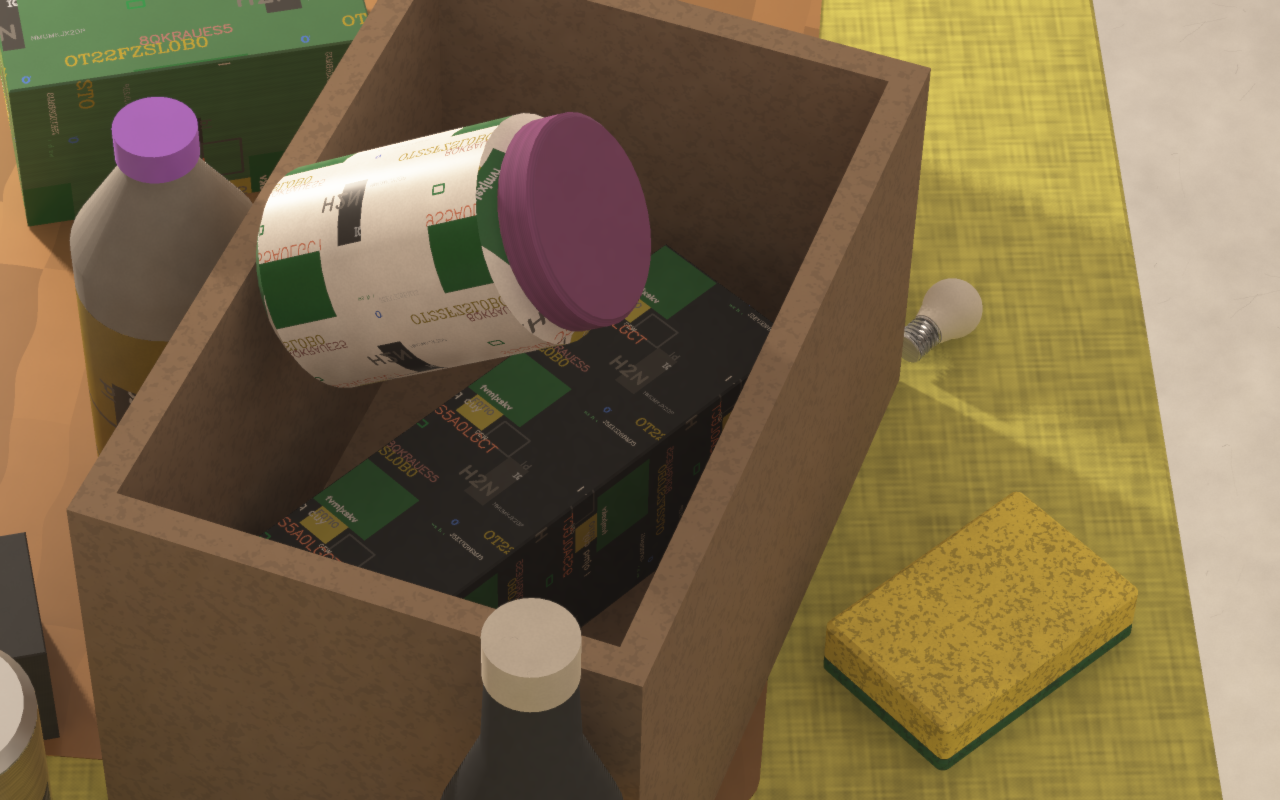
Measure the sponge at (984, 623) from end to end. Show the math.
Real size: about 10.3 cm
Endpoints: (870, 708), (1087, 548)
Apparent size = sqrt((1087 - 870)^2 + (708 - 548)^2) = 270 px
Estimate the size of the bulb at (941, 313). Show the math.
Real size: about 3.4 cm
Endpoints: (904, 334), (978, 294)
Apparent size = sqrt((978 - 904)^2 + (334 - 294)^2) = 84 px
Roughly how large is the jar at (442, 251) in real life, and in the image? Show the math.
Real size: about 13.4 cm
Endpoints: (261, 293), (645, 205)
Apparent size = sqrt((645 - 261)^2 + (293 - 205)^2) = 394 px
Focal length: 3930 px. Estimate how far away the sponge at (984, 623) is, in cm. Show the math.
Distance = focal length * real size / apparent size = 3930 * 10.3 / 270 = 149.9 cm
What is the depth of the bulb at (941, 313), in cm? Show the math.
Distance = focal length * real size / apparent size = 3930 * 3.4 / 84 = 159.1 cm
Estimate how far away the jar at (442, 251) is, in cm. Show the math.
Distance = focal length * real size / apparent size = 3930 * 13.4 / 394 = 133.7 cm
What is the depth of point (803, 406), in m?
1.367
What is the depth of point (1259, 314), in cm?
251.5
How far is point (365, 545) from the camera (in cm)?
139.0
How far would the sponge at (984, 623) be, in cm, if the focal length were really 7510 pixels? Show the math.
Distance = focal length * real size / apparent size = 7510 * 10.3 / 270 = 286.5 cm
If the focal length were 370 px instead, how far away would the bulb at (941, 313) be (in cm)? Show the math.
Distance = focal length * real size / apparent size = 370 * 3.4 / 84 = 15.0 cm
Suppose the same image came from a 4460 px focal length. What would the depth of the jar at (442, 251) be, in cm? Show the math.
Distance = focal length * real size / apparent size = 4460 * 13.4 / 394 = 151.7 cm
